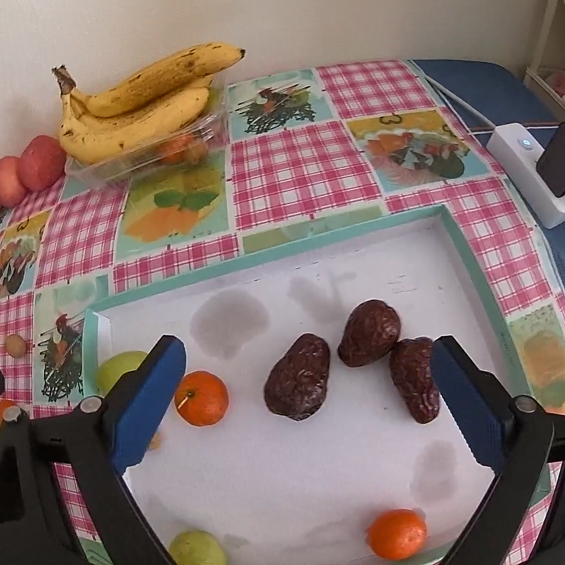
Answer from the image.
Query: How wide is the large wrinkled dark-brown date at 296,381 from the gripper's point of view? Answer in a sentence.
Result: The large wrinkled dark-brown date at 296,381 is approximately 3.3 centimetres in width.
Query: Not the pixel distance, the real one: how far is the small orange at 200,400 from the large wrinkled dark-brown date at 296,381? Answer in a sentence.
Result: Between the small orange at 200,400 and the large wrinkled dark-brown date at 296,381, the distance is 6.0 centimetres.
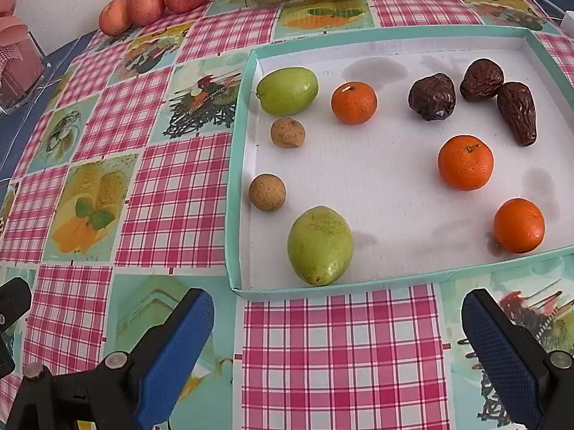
Query: How wide is the rounder green fruit at 288,90 from the gripper's point of view? Answer in a sentence.
Result: The rounder green fruit at 288,90 is approximately 4.8 centimetres in width.
Query: Not the pixel distance, the real one: how far is the rounder green fruit at 288,90 from the orange at 465,160? Answer in a sentence.
Result: Between the rounder green fruit at 288,90 and the orange at 465,160, the distance is 14.1 centimetres.
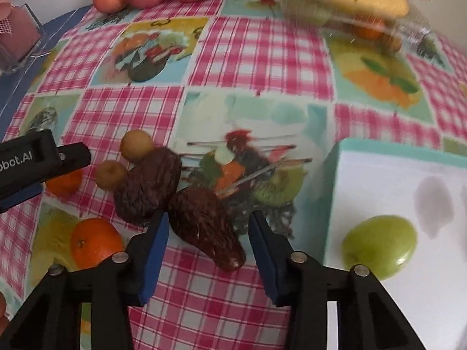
Query: How wide is the dark wrinkled fruit at 198,216 from the gripper's point of view? Answer in a sentence.
Result: The dark wrinkled fruit at 198,216 is approximately 2.7 centimetres in width.
Query: Not the pixel distance, the real one: how far is the dark wrinkled fruit at 198,216 from the green fruit at 278,191? Answer in a sentence.
Result: Between the dark wrinkled fruit at 198,216 and the green fruit at 278,191, the distance is 5.8 centimetres.
